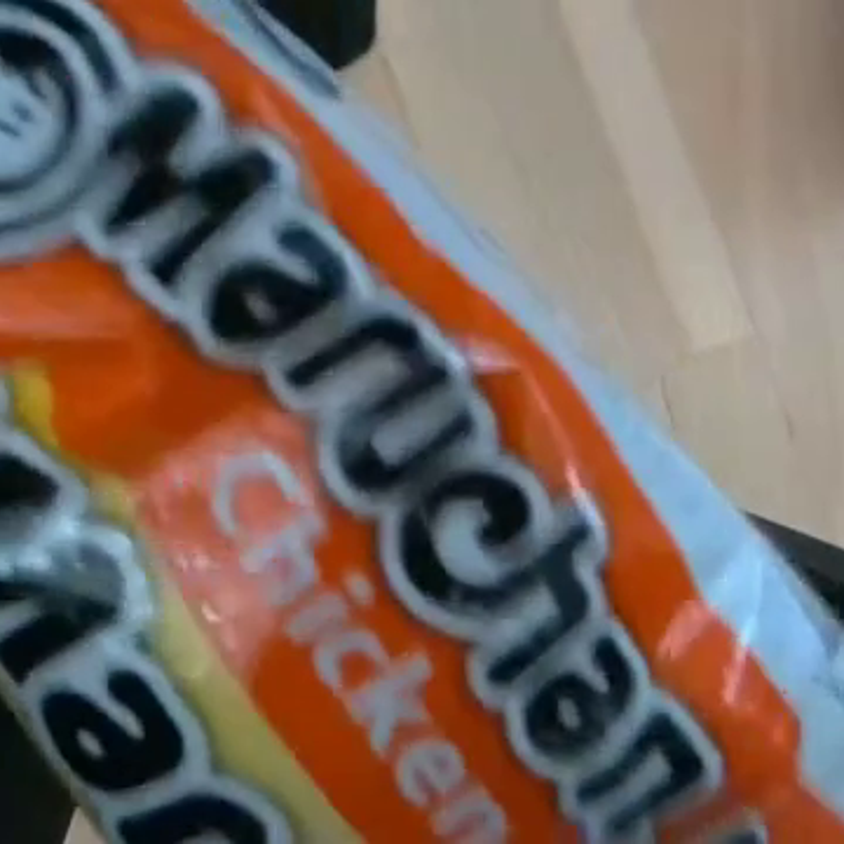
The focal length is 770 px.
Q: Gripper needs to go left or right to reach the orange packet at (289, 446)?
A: Left
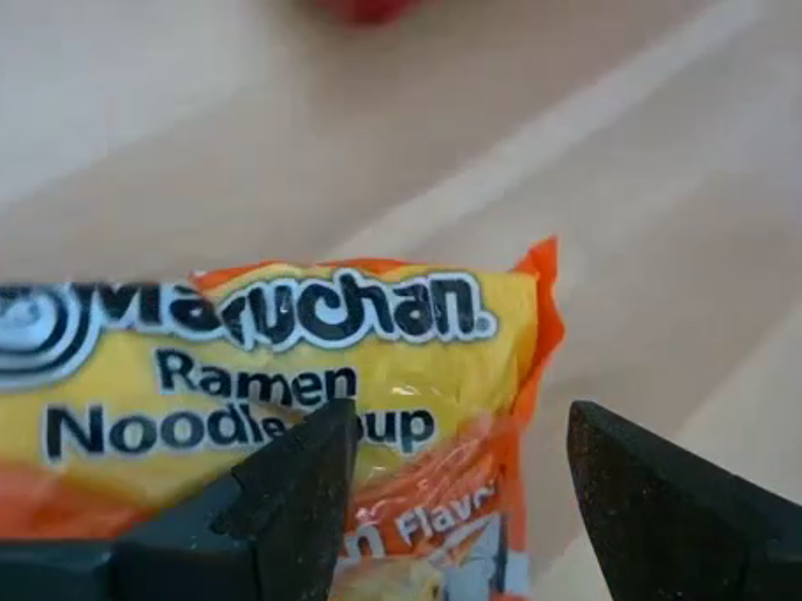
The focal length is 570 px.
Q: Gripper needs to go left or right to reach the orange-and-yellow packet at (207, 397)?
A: Left
